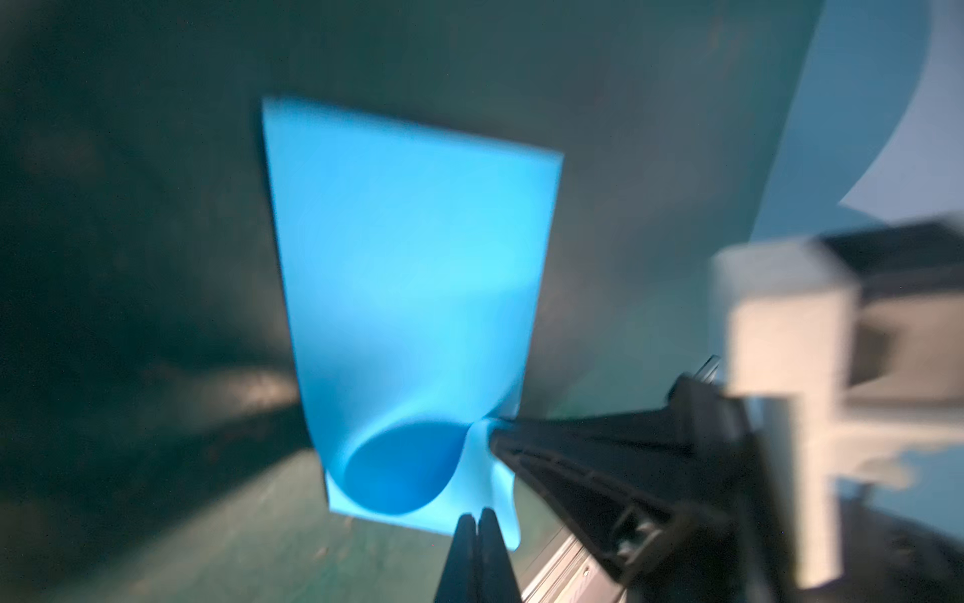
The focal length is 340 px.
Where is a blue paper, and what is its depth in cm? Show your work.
Position in the image: (413, 212)
Edge pixels: (369, 518), (414, 124)
Apparent span = √((414 − 369)² + (518 − 124)²) = 397 px
True span ≈ 11.9 cm
Depth = focal length × true span / apparent span = 340 × 11.9 / 397 = 10.2 cm
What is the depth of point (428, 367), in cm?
12.0
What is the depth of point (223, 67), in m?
0.064
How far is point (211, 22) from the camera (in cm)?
6.1
